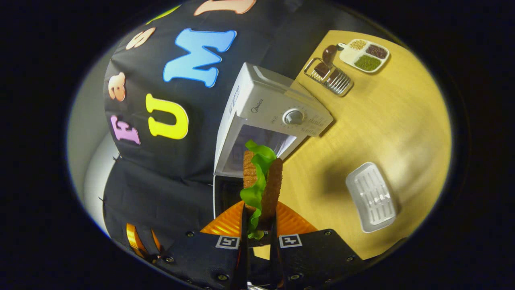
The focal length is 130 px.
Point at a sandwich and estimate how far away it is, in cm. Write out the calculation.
Position in the image: (262, 162)
Opposite edges: (243, 188), (279, 192)
Span in pixels = sqrt((279 - 243)**2 + (192 - 188)**2) = 36 px
Real span ~ 3.4 cm
Distance = focal length * real span / span in pixels = 130 * 3.4 / 36 = 12.3 cm
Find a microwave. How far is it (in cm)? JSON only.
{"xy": [274, 114], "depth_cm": 24.4}
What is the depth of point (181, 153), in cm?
77.0
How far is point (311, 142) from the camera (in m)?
0.365
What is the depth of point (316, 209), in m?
0.284
